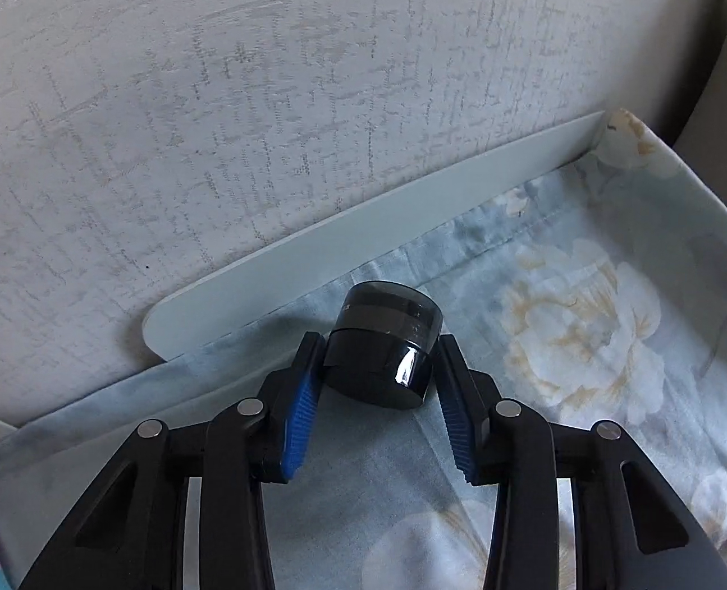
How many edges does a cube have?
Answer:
A cube has twelve edges.
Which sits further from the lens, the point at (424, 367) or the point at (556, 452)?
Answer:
The point at (424, 367).
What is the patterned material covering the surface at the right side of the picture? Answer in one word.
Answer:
Fabric
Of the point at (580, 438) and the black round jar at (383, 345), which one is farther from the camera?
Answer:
The black round jar at (383, 345).
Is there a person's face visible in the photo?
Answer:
No, there is no face in view.
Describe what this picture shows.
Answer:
A black two-fingered gripper is positioned around a small, dark, round container on pale blue floral fabric beside a textured light-coloured wall.
